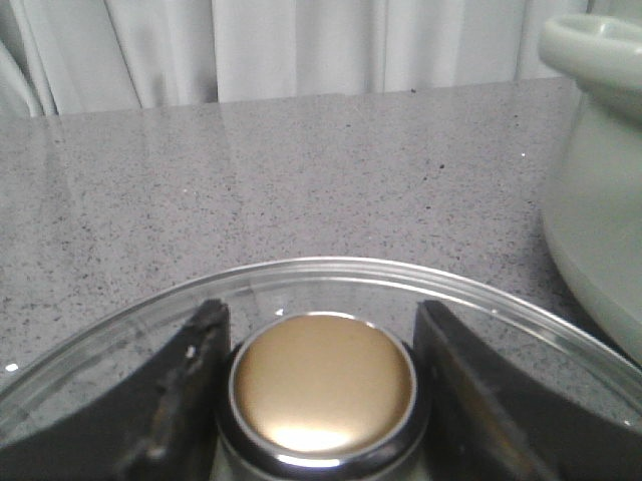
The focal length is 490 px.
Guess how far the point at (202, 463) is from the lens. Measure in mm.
88 millimeters
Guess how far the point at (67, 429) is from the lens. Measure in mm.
63 millimeters
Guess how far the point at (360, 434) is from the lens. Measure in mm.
89 millimeters
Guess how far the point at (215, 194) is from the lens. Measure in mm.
333 millimeters
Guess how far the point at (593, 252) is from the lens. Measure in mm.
172 millimeters
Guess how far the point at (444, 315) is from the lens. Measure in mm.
104 millimeters
